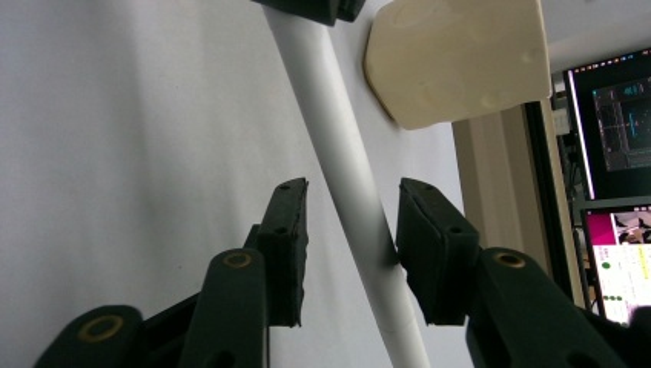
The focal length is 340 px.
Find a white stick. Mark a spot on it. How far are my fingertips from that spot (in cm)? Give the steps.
Where the fingertips would meet: pixel (351, 203), depth ≈ 11.2 cm
White stick: pixel (301, 36), depth ≈ 7.2 cm
Forward = object depth - fingertip depth = 7.2 - 11.2 = -4.0 cm
Right of the fingertips ≈ -1.4 cm
Down from the fingertips ≈ -3.9 cm
Total distance = √(forward² + right² + down²) = √((-4.0)² + (-1.4)² + (-3.9)²) = 5.8 cm
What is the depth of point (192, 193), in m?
0.117
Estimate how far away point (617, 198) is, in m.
1.283
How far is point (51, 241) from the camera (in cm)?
8.3
